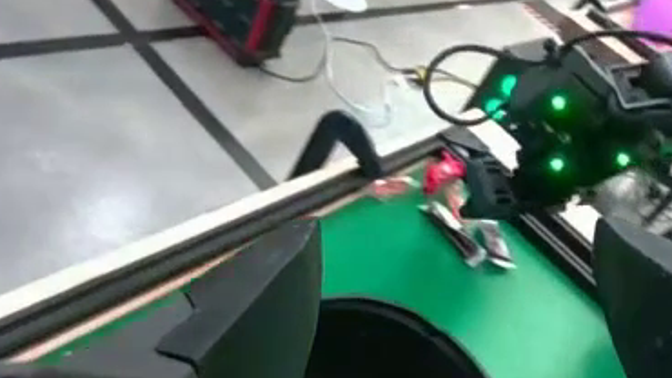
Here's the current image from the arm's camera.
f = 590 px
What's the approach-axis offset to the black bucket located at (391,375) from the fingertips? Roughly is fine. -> 0.21 m.
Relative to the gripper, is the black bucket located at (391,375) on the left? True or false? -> True.
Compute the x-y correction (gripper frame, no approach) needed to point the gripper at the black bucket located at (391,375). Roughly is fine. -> 0.02 m left, 0.21 m down.
